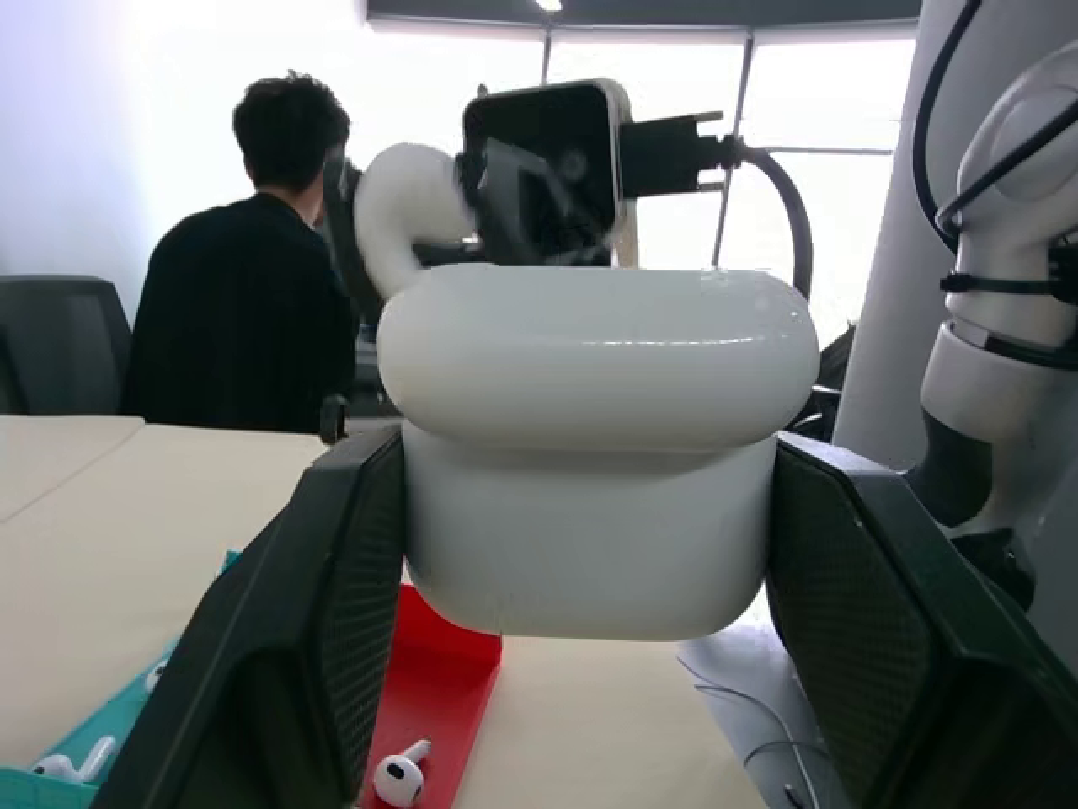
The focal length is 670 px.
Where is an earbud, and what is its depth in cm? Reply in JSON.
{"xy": [398, 776], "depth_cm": 28.2}
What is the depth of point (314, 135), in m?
0.97
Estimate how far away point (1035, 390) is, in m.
0.28
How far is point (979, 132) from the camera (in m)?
0.28
